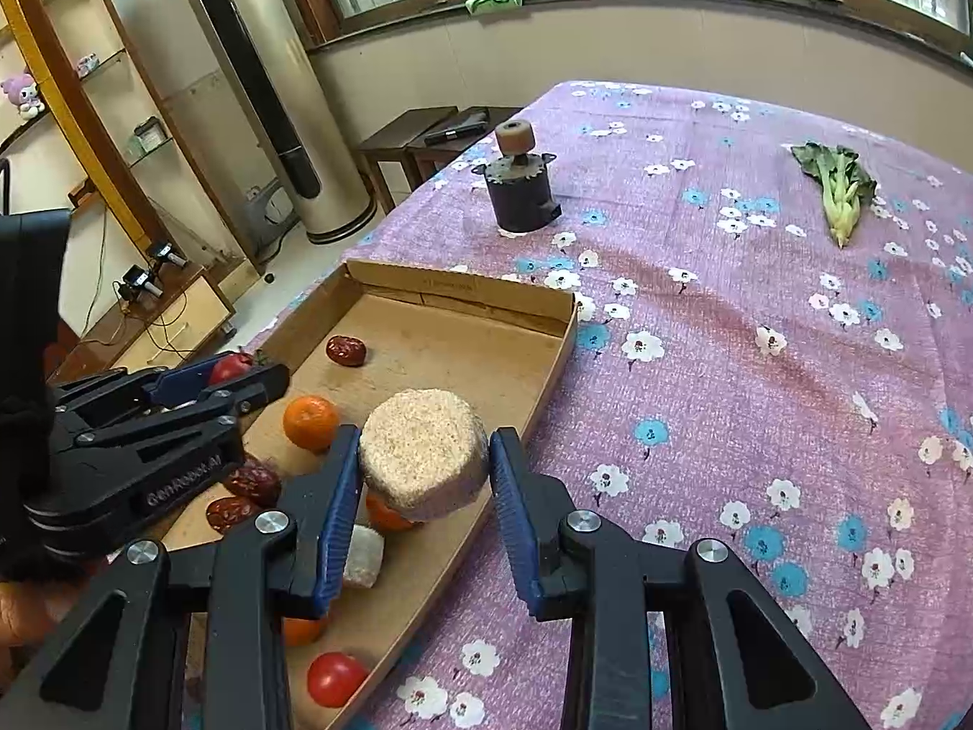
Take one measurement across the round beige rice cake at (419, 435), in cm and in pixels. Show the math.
True size ≈ 3.5 cm
Edge pixels: (407, 389), (441, 516)
Apparent size = sqrt((441 - 407)^2 + (516 - 389)^2) = 131 px
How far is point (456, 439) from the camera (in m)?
0.106
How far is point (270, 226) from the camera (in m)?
2.208
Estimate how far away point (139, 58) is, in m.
1.292
